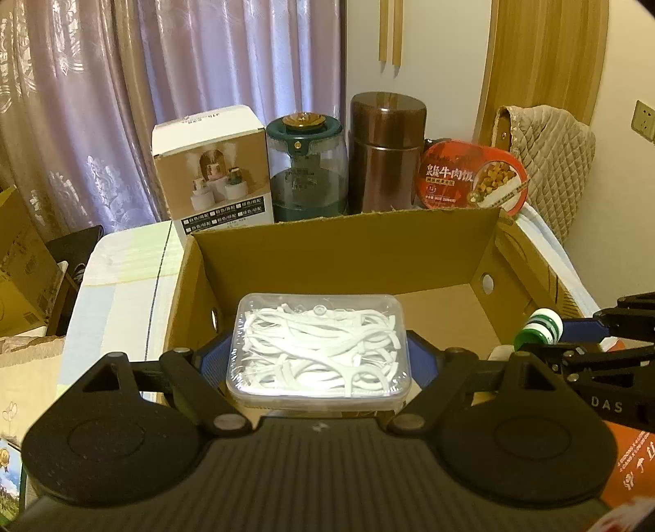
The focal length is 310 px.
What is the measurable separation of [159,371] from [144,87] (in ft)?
3.959

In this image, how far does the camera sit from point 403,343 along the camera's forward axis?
130 mm

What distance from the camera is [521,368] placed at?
0.074m

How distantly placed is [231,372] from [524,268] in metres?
0.284

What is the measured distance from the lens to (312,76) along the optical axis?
43.63 inches

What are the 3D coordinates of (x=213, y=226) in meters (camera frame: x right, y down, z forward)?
(-0.135, -0.043, 0.368)

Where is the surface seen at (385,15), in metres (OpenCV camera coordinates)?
(0.184, -0.686, 0.639)

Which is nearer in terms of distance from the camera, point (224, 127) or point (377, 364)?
point (377, 364)

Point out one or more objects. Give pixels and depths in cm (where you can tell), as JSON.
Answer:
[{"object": "white product box", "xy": [213, 168], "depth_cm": 31.9}, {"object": "open cardboard box", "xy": [344, 246], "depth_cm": 30.0}, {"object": "brown canister", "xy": [387, 152], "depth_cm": 38.8}, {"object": "green-lidded glass jar", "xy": [305, 164]}, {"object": "red meal tub", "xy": [471, 176], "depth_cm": 44.3}]

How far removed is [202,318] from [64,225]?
1.530 m

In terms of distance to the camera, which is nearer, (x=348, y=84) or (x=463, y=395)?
(x=463, y=395)

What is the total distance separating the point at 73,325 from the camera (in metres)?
0.323

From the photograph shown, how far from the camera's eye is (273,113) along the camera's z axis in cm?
114.0

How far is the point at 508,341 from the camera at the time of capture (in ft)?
0.972

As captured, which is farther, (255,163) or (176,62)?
(176,62)

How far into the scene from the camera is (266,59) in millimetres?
971

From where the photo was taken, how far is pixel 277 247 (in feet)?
0.947

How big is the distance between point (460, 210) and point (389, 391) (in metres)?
0.233
